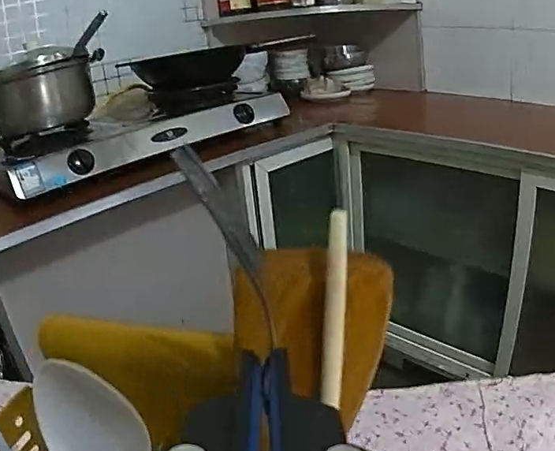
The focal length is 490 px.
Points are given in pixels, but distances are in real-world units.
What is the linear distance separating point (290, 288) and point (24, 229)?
0.747 meters

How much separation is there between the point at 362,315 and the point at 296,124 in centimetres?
114.9

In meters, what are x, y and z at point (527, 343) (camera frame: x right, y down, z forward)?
(0.611, 0.283, 1.050)

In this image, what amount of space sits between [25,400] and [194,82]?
3.513ft

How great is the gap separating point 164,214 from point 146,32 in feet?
2.409

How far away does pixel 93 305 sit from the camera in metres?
0.966

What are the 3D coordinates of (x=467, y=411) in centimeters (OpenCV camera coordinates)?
(13.8, 13.3, 31.4)

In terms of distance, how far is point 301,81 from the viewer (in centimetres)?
168.0

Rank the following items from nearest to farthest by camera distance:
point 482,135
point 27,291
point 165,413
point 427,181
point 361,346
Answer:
point 361,346, point 165,413, point 27,291, point 482,135, point 427,181

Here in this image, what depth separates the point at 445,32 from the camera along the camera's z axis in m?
1.486

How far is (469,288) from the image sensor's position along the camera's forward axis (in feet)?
3.790

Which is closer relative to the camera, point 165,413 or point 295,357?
point 295,357

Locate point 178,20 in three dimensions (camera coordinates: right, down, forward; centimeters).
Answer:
(-32.8, -69.2, 150.8)

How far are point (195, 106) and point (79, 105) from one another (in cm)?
29.6

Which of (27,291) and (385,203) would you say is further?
(385,203)

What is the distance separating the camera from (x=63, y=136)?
3.191 ft

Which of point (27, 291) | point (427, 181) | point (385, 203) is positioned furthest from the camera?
point (385, 203)

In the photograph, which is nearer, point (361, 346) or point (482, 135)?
point (361, 346)

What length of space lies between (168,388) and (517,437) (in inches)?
9.80

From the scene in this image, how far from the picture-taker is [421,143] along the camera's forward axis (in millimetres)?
1080

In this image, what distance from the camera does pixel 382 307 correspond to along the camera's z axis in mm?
147

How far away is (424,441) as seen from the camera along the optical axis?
297mm

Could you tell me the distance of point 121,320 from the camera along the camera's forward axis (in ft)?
3.368
